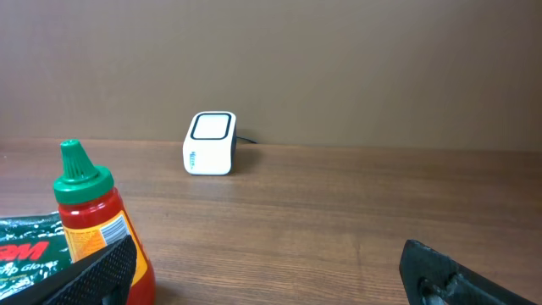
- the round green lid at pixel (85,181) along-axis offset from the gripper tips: 0.11 meters
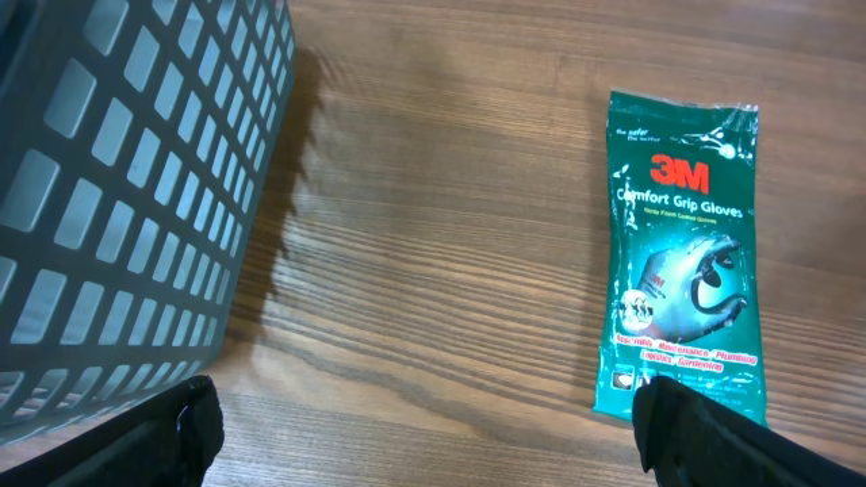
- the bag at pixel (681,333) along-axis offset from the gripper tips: 0.21 meters
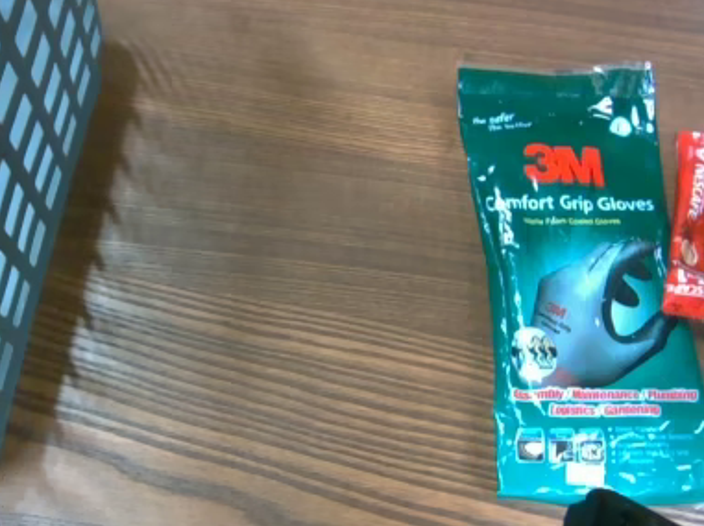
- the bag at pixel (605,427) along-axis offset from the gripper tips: 0.21 meters
